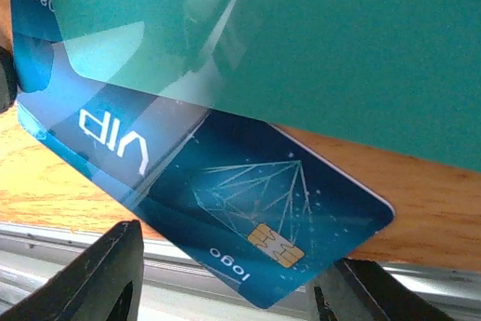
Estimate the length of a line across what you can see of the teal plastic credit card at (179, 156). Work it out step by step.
Actual span ~ 8.7 cm
Edges: (14, 44), (333, 261)
Span in the image = sqrt((333 - 14)**2 + (261 - 44)**2) = 386 px
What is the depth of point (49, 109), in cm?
9.4
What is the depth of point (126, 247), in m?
0.087
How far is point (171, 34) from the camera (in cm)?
6.2
